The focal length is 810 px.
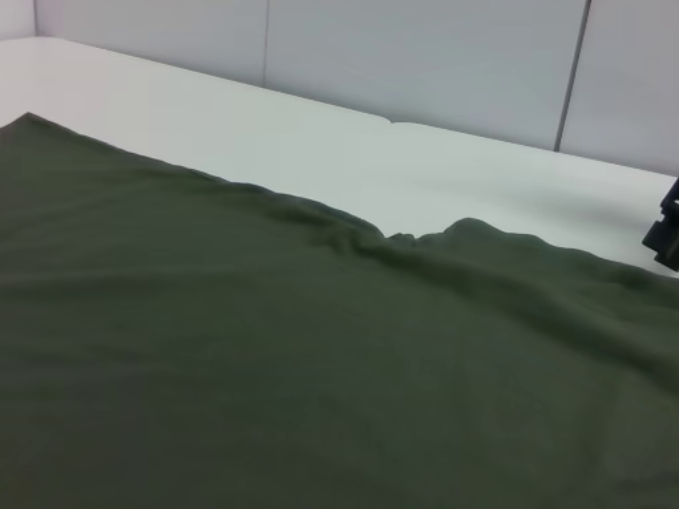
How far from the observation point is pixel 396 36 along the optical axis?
0.926 metres

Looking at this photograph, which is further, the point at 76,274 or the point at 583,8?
the point at 583,8

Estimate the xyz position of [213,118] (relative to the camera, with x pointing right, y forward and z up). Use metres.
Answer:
(-0.137, 0.871, 0.147)

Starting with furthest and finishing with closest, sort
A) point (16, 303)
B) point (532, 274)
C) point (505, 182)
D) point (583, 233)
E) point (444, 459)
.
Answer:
point (505, 182) > point (583, 233) > point (532, 274) > point (16, 303) > point (444, 459)

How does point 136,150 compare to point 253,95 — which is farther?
point 253,95

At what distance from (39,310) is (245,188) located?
24.4cm

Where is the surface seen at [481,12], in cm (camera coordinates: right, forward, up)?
(15.1, 87.2, 25.9)

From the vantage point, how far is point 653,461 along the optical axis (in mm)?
387

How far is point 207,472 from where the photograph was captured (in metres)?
0.348

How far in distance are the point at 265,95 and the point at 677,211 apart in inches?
22.10

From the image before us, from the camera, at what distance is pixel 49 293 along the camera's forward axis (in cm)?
47.9

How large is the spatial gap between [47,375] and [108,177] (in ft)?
0.974

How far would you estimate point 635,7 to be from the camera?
0.804 meters

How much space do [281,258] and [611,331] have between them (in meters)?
0.217

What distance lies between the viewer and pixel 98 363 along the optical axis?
0.416 meters

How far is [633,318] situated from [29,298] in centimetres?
36.6

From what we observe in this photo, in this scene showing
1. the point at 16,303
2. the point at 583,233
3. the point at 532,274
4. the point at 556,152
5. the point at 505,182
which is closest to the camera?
the point at 16,303

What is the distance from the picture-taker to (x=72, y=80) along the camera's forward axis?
0.955 m

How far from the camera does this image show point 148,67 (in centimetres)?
105.5

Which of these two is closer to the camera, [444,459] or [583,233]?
[444,459]

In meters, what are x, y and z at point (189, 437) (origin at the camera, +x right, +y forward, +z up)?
(-0.068, 0.368, -0.084)

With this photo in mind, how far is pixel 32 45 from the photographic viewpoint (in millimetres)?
1094

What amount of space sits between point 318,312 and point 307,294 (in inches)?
0.95
